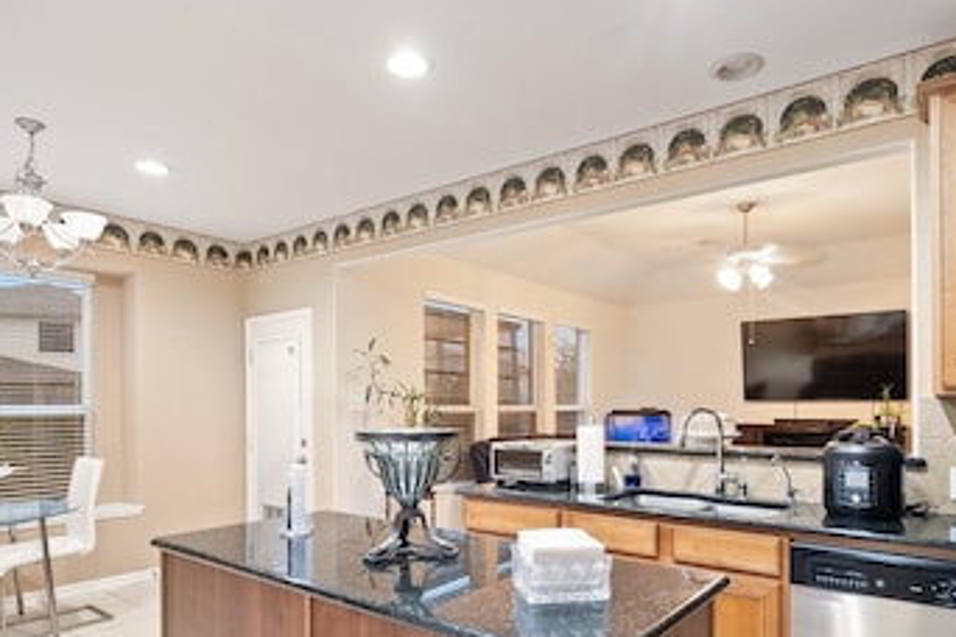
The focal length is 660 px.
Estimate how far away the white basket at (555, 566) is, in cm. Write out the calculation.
Endpoints: (511, 566), (611, 566)
Actual size ≈ 21.5 cm
Apparent size = 611 - 511 = 100 px
Distance = focal length * actual size / apparent size = 660 * 21.5 / 100 = 141.9 cm
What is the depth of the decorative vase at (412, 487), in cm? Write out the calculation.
Endpoints: (406, 427), (406, 562)
Actual size ≈ 35.0 cm
Apparent size = 562 - 427 = 135 px
Distance = focal length * actual size / apparent size = 660 * 35.0 / 135 = 171.1 cm
